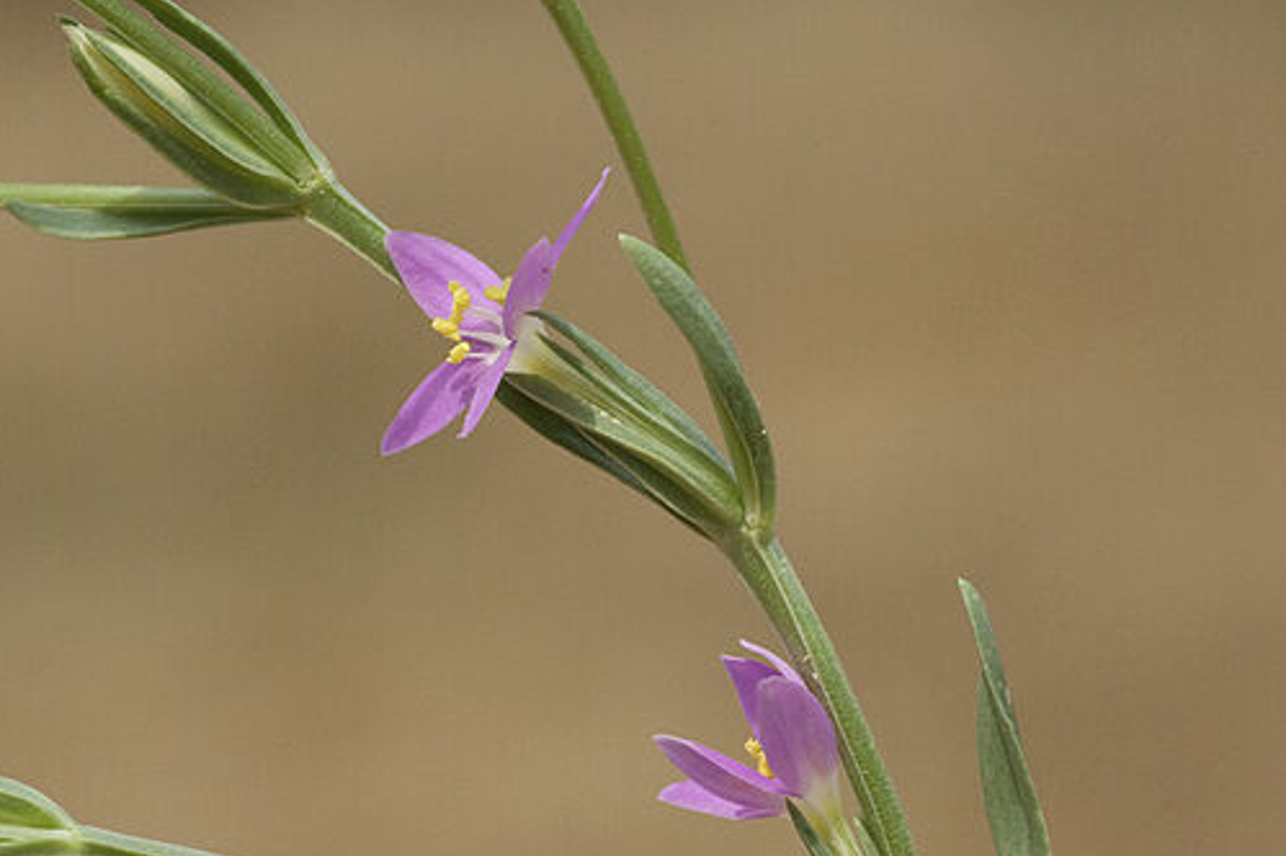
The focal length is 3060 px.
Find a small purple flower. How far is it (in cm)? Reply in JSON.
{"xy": [470, 323], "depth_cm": 9.6}
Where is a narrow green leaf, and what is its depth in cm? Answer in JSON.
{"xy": [1011, 849], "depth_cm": 10.0}
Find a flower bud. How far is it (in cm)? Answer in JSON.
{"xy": [181, 122], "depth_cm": 9.6}
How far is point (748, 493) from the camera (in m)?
0.096
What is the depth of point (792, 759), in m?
0.096
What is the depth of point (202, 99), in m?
0.097
